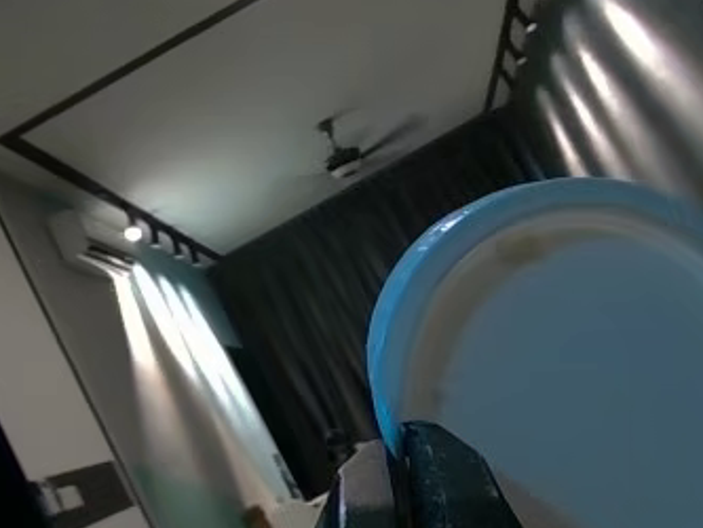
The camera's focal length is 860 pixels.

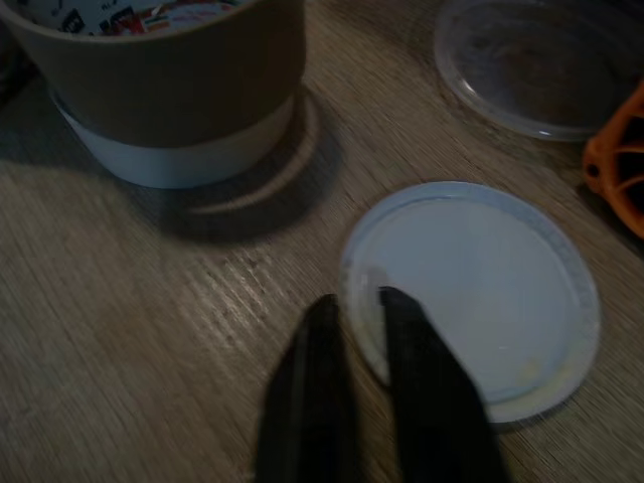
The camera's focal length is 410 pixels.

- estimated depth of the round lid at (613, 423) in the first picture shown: 5.1 in.
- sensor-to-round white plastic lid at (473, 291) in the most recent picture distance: 4.7 in.
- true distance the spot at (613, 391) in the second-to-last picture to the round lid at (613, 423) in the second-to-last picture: 0.2 in.
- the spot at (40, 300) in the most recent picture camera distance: 4.6 in.
